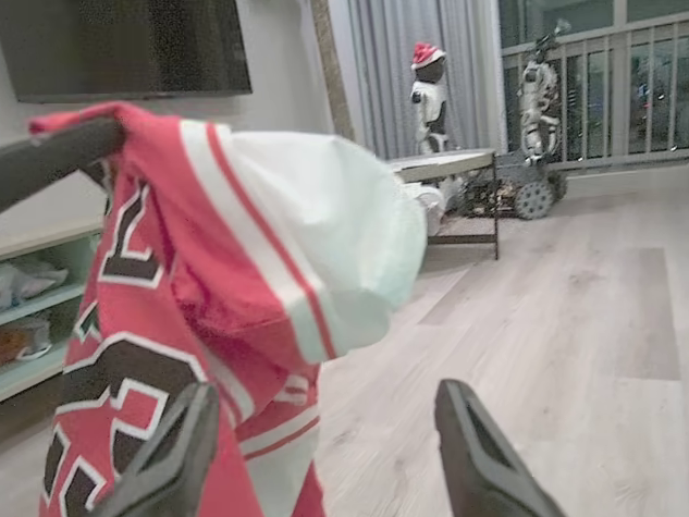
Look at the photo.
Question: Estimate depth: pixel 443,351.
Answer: ~1.546 m

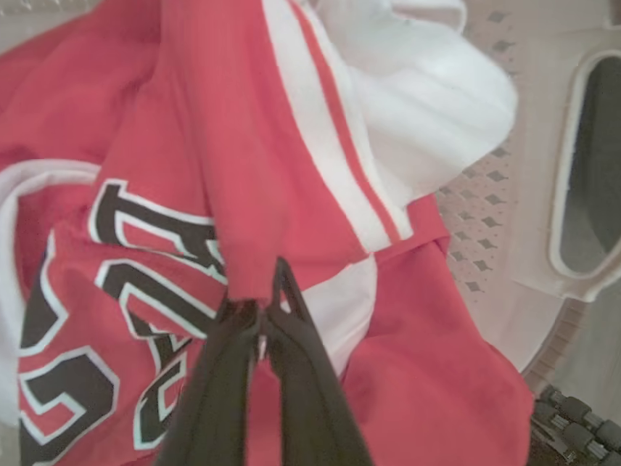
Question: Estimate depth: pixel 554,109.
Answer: ~0.166 m

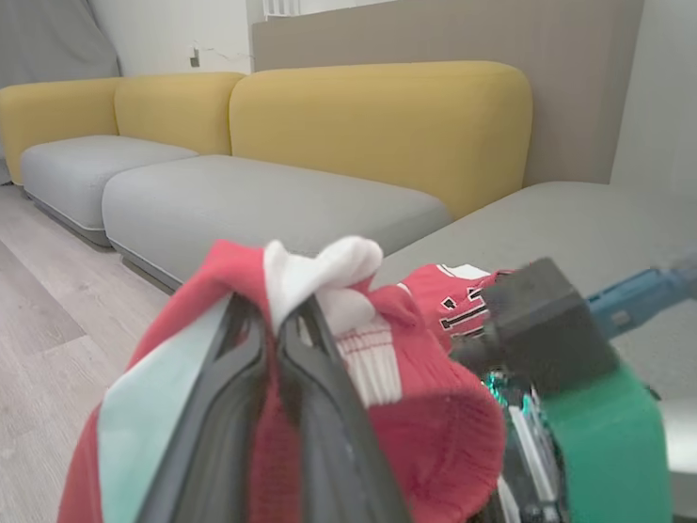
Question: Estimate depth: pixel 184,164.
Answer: ~1.599 m

